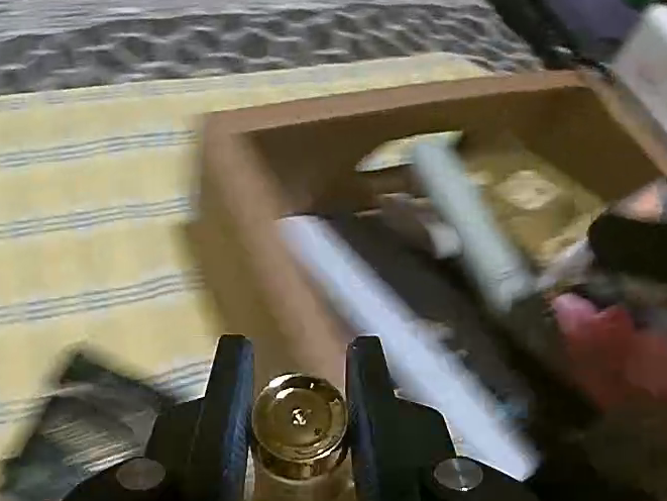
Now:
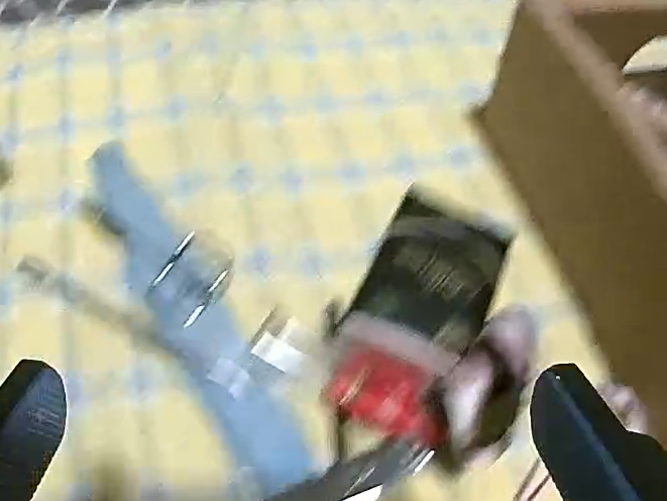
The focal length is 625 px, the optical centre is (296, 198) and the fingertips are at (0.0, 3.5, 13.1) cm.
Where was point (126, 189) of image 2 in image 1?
out of view
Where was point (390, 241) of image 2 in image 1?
[54, 399]
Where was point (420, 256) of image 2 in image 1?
[72, 419]
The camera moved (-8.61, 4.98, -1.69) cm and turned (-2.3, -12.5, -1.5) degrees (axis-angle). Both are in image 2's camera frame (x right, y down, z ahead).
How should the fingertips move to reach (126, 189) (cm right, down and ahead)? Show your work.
In image 1: out of view, so can't triangulate
Depth by eye ~ 27.2 cm
Right of the camera ~ -7.6 cm
Down from the camera ~ -0.4 cm
From the fingertips = (right, down, depth) - fingertips = (-7.6, -0.4, 27.2) - (0.0, 3.5, 13.1) = (-7.6, -3.9, 14.1) cm
Between the fingers? no
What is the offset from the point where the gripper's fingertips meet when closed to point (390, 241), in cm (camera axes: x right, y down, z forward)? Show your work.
In image 1: (54, 399)
Lens distortion: too large to triangulate
Depth by eye ~ 24.8 cm
Right of the camera = (x - centre x) * depth / focal length = (390 - 296) * 24.8 / 625 = 3.7 cm
Down from the camera = (y - centre y) * depth / focal length = (241 - 198) * 24.8 / 625 = 1.7 cm
From the fingertips = (right, down, depth) - fingertips = (3.7, 1.7, 24.8) - (0.0, 3.5, 13.1) = (3.7, -1.8, 11.7) cm
Between the fingers? no
